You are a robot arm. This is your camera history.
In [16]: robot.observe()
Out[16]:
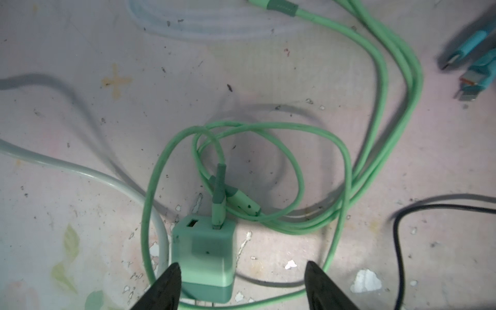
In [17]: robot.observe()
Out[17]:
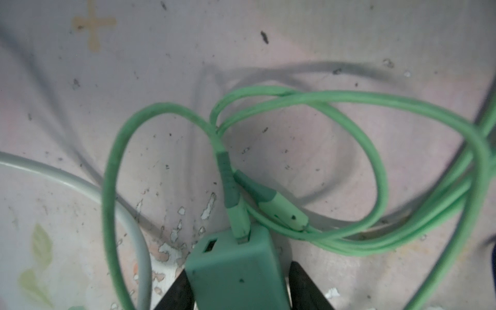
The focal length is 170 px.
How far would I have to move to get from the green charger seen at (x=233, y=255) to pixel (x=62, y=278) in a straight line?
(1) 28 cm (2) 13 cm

(2) 13 cm

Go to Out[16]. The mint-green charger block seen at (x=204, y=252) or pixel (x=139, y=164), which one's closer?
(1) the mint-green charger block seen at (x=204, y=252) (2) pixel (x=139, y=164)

(1) the mint-green charger block seen at (x=204, y=252)

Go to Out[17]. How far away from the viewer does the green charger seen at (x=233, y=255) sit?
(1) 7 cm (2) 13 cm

(1) 7 cm

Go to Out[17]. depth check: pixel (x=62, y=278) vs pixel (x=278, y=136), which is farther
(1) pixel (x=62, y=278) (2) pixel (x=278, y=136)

(1) pixel (x=62, y=278)

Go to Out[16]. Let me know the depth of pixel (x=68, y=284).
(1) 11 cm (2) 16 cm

(2) 16 cm

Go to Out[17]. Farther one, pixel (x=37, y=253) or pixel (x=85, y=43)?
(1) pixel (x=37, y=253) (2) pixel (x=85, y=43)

(1) pixel (x=37, y=253)

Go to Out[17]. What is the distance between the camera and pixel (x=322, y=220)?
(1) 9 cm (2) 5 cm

(1) 9 cm

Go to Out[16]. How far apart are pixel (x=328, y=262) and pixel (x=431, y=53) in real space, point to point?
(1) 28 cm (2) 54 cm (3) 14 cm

(3) 14 cm

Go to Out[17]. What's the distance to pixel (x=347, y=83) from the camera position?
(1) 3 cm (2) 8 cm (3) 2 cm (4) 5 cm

(2) 8 cm

